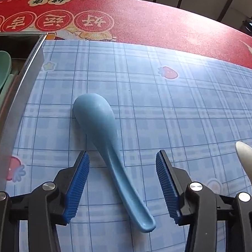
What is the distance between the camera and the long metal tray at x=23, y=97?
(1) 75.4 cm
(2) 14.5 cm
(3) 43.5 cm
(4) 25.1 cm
2
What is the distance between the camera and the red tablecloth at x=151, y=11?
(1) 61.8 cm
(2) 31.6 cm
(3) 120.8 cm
2
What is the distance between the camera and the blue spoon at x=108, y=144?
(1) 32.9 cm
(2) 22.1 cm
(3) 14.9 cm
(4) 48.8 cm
3
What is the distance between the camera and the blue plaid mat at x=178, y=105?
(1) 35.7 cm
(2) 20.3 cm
2
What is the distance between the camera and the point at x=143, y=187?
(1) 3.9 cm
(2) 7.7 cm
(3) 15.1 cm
3
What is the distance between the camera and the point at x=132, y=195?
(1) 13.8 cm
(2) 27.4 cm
1
